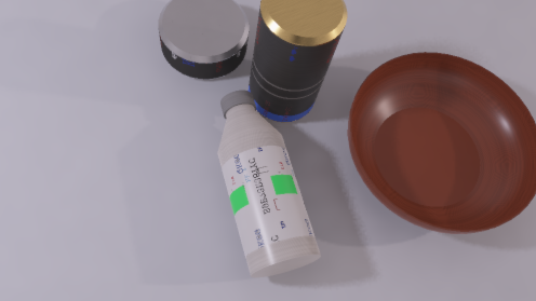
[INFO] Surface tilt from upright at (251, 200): 55°
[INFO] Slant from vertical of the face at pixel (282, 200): 77°
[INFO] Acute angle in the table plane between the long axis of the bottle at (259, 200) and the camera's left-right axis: 74°
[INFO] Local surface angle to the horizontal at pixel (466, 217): 35°
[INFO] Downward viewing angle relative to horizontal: 63°
